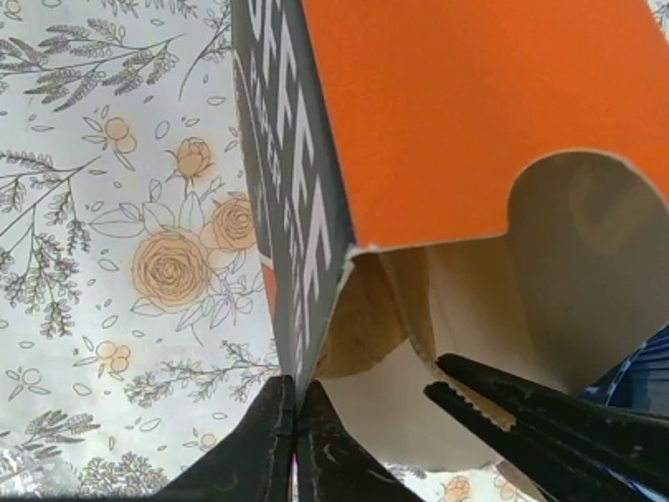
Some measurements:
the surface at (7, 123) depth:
0.29 m.
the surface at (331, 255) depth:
0.08 m.
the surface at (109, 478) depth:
0.31 m.
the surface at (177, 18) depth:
0.32 m.
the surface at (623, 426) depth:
0.11 m.
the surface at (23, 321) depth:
0.30 m.
